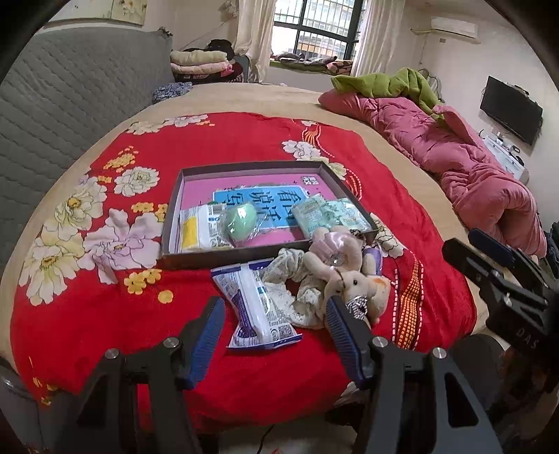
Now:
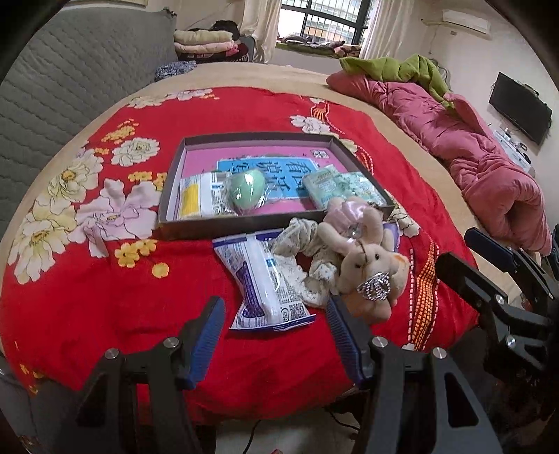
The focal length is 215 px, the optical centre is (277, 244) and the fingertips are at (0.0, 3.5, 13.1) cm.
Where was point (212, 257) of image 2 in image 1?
[211, 284]
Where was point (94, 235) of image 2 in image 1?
[103, 263]
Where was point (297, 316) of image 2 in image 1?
[285, 336]
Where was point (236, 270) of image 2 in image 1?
[232, 296]
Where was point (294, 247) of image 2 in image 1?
[283, 275]
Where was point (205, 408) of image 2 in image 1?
[205, 415]
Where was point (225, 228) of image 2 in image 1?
[222, 260]
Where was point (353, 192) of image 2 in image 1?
[337, 221]
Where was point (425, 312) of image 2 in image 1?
[409, 327]
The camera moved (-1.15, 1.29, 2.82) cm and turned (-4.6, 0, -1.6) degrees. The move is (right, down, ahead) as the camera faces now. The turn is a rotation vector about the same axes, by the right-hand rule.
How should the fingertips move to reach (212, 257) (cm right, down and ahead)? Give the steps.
In image 1: (211, 284)
Lens distortion: small
With the camera's turn undone = (211, 284) rotated by (4.6, 0, 1.6) degrees = (211, 265)
Shift in y = 265 − 257 = 8 px, too small to triangulate
Depth ≈ 21.9 cm
Right of the camera ≈ -6.8 cm
Down from the camera ≈ 1.3 cm
From the fingertips = (right, down, depth) − fingertips = (-6.8, 1.3, 21.9) − (0.0, 3.5, 13.1) = (-6.8, -2.2, 8.8) cm
Between the fingers? no
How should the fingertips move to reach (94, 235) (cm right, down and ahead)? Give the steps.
In image 1: (103, 263)
Lens distortion: too large to triangulate
Depth ≈ 19.2 cm
Right of the camera ≈ -22.4 cm
Down from the camera ≈ -1.1 cm
From the fingertips = (right, down, depth) − fingertips = (-22.4, -1.1, 19.2) − (0.0, 3.5, 13.1) = (-22.4, -4.6, 6.1) cm
Between the fingers? no
